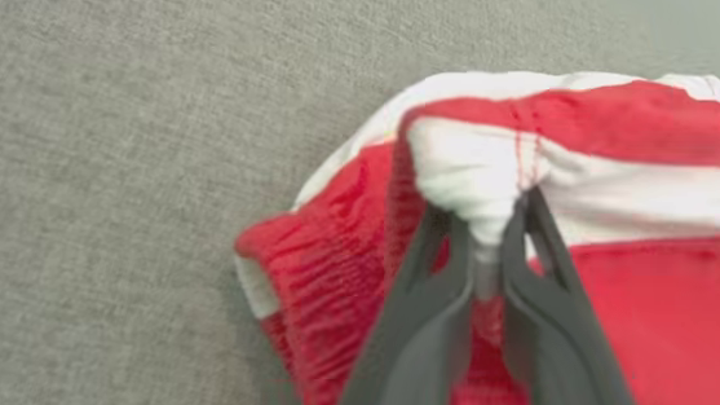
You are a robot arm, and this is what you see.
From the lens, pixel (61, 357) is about 13.2 cm away.
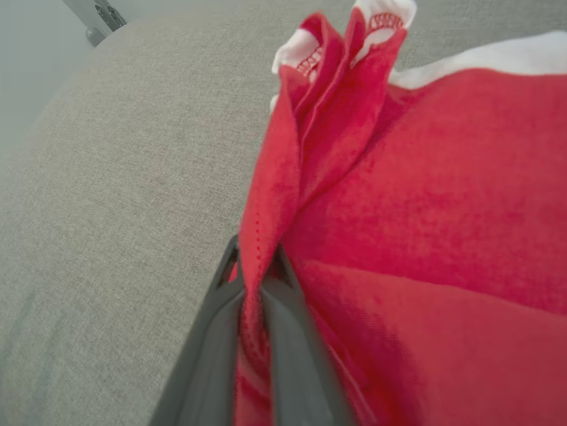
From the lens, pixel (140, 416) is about 14.7 cm away.
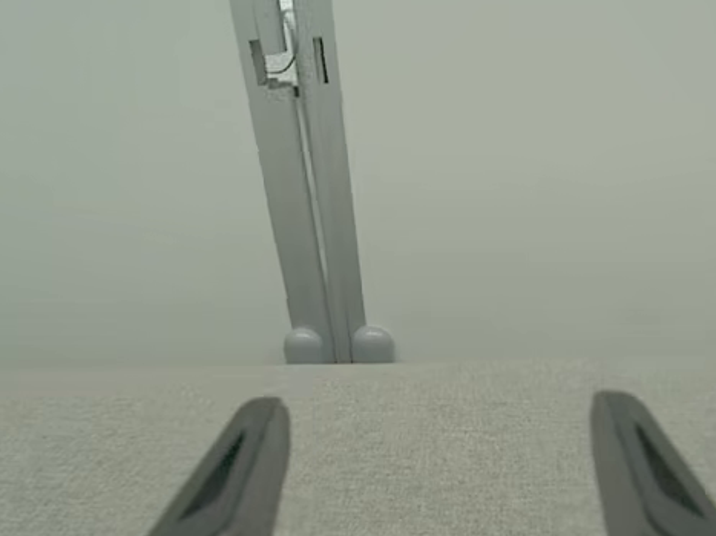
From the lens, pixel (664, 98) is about 59.9 cm away.
